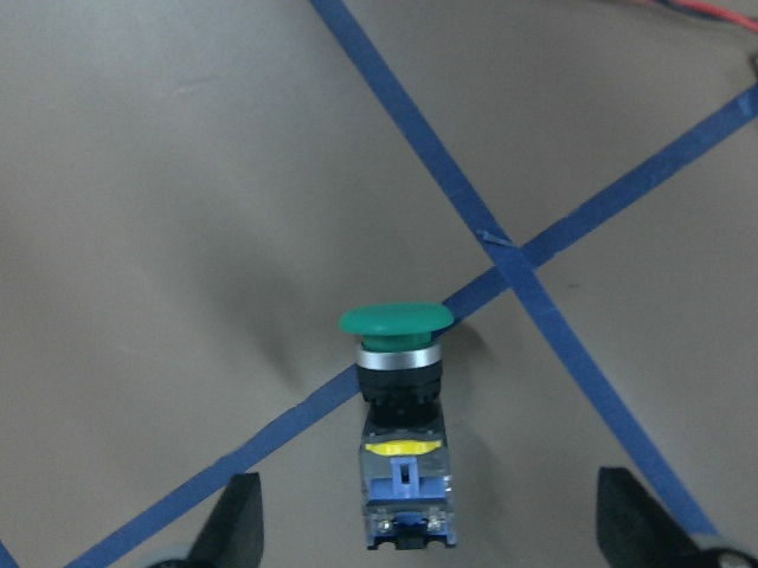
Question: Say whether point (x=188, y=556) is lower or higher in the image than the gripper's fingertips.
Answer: lower

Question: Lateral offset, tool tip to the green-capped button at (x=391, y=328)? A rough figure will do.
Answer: left: 1 cm

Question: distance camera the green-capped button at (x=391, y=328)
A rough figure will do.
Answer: 17 cm

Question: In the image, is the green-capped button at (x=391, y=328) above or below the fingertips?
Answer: above

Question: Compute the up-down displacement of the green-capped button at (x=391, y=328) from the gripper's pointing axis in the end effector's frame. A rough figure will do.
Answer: up: 4 cm

